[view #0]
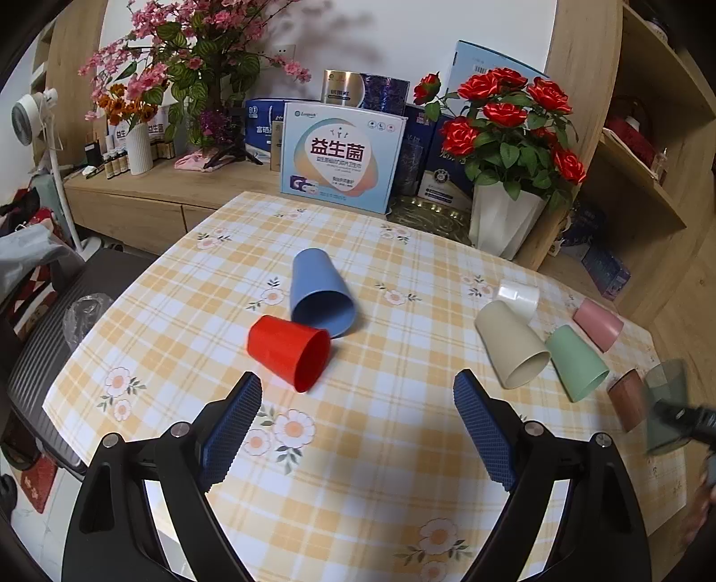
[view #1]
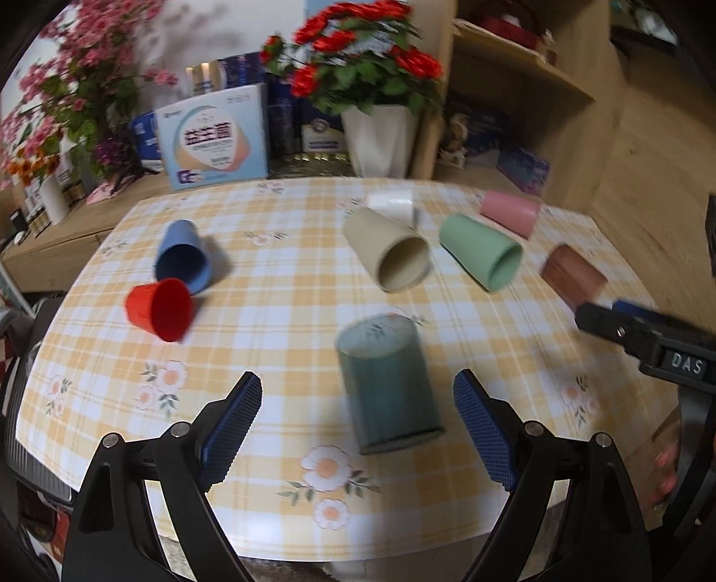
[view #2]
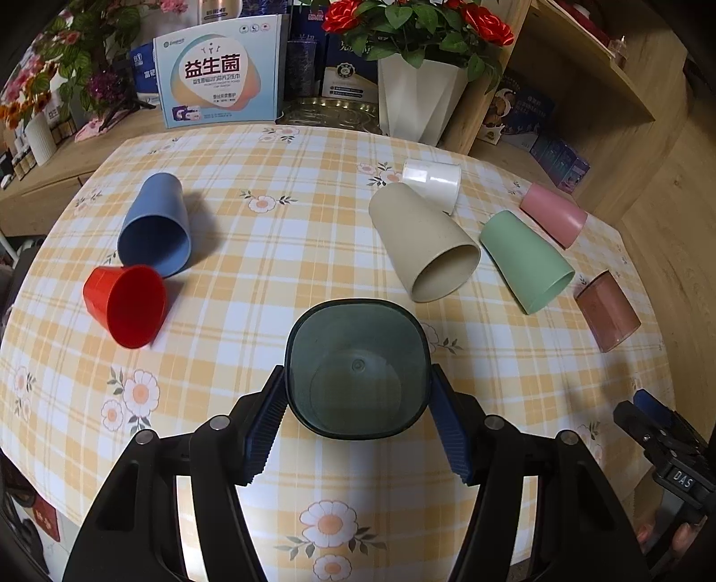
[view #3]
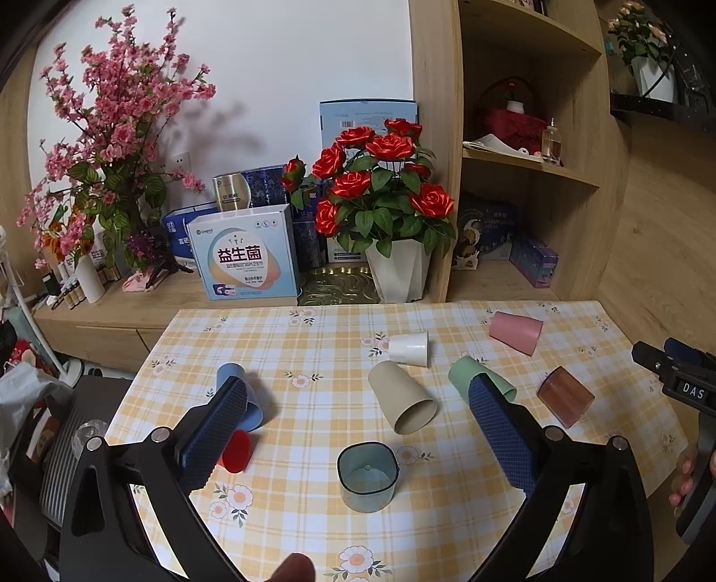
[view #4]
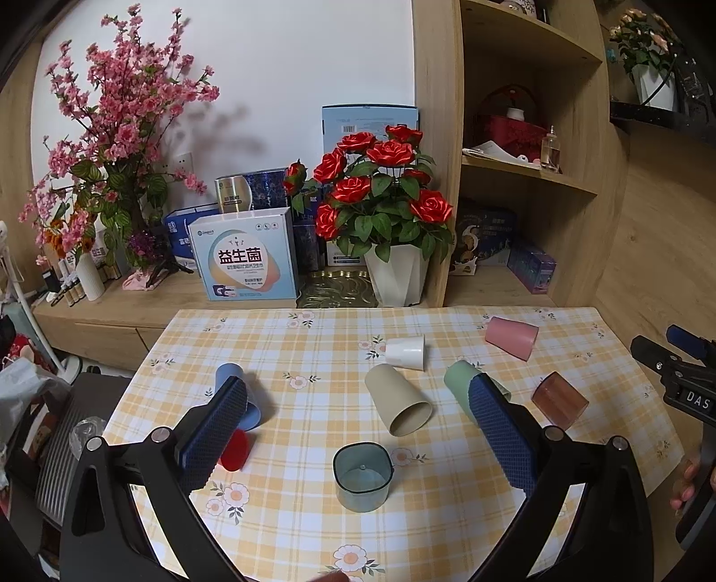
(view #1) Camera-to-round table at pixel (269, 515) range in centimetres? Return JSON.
{"answer_cm": 15}

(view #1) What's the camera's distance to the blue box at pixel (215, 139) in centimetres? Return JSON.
{"answer_cm": 50}

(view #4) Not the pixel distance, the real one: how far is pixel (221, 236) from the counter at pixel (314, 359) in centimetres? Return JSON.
{"answer_cm": 39}

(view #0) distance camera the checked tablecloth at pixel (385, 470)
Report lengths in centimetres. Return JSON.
{"answer_cm": 22}

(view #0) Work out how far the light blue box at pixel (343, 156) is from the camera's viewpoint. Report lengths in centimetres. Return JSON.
{"answer_cm": 56}

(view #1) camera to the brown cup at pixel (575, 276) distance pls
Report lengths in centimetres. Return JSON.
{"answer_cm": 29}

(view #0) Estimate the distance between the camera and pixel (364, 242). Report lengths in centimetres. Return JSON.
{"answer_cm": 48}

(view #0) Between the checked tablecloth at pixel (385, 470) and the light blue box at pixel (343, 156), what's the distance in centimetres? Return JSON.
{"answer_cm": 59}

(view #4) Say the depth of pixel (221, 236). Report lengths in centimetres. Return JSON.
{"answer_cm": 63}

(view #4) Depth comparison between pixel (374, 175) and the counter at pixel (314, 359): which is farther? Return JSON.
{"answer": "counter at pixel (314, 359)"}

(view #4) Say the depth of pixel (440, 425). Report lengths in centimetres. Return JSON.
{"answer_cm": 38}

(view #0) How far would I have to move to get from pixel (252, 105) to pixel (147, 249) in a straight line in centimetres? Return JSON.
{"answer_cm": 61}

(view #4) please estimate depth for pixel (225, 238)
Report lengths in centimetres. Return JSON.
{"answer_cm": 63}

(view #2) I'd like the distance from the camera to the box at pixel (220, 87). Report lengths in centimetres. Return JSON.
{"answer_cm": 37}

